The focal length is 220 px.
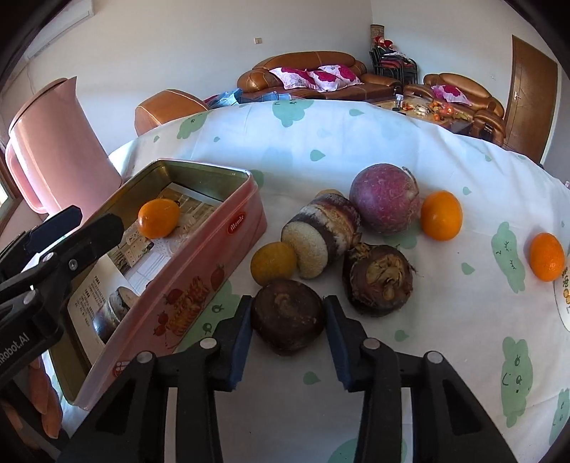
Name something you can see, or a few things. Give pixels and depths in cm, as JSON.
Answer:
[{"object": "purple round fruit", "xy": [385, 199], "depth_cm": 12.3}, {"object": "dark brown round root", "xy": [289, 315], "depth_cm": 10.3}, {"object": "tin", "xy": [214, 228], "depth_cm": 12.3}, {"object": "small yellow citrus", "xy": [273, 264], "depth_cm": 12.6}, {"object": "rough brown root", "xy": [379, 280], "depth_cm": 10.8}]

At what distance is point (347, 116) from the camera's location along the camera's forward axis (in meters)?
0.176

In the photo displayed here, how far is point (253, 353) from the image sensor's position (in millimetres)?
113

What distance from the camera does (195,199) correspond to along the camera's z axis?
21.0 centimetres

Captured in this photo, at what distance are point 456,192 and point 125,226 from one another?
1.096ft

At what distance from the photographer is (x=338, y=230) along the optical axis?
0.409 ft

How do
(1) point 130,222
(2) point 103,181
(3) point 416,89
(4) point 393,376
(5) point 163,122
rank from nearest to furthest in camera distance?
(4) point 393,376 → (1) point 130,222 → (2) point 103,181 → (5) point 163,122 → (3) point 416,89

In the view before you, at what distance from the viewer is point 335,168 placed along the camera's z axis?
0.186 meters

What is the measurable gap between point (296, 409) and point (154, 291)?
96mm

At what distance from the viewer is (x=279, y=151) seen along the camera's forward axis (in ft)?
0.661

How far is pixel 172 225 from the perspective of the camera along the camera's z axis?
0.174 meters

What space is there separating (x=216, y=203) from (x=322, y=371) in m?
0.170

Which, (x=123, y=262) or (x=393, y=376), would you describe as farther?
(x=123, y=262)

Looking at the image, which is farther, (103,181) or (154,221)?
(103,181)

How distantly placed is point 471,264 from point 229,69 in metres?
2.738

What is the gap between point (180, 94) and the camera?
0.937 meters

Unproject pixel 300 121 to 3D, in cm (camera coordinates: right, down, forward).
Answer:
(1.2, -12.1, 19.1)

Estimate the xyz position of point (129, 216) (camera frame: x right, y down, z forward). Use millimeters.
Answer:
(-176, -32, 197)
